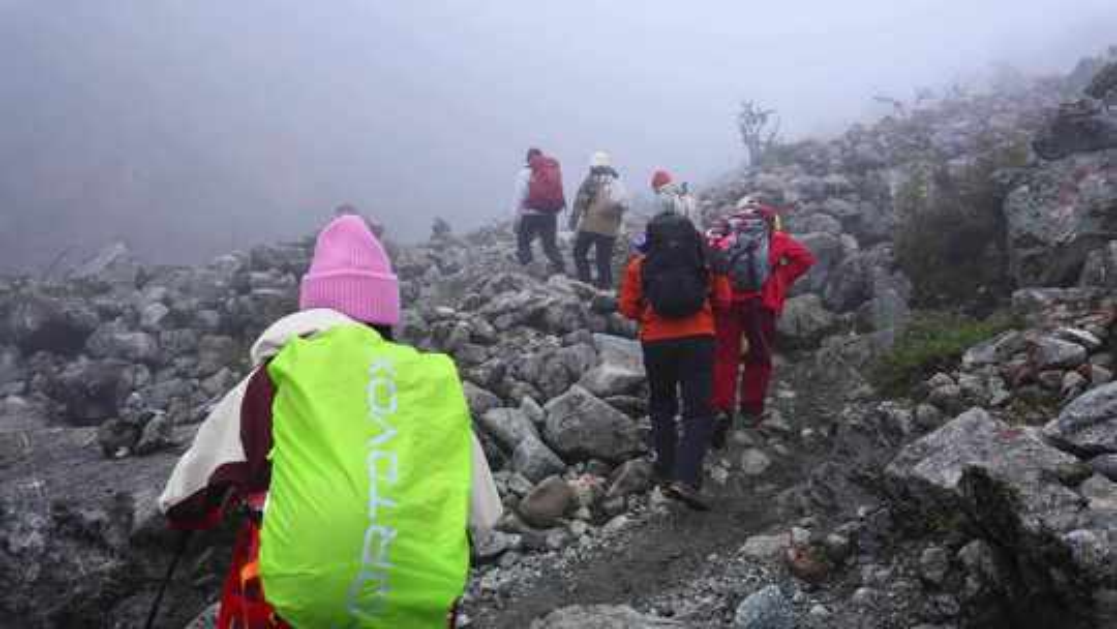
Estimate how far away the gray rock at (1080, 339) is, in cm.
512.5
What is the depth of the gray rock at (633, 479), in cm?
562.5
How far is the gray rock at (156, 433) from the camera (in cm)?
624.2
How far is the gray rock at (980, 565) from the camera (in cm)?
340.6
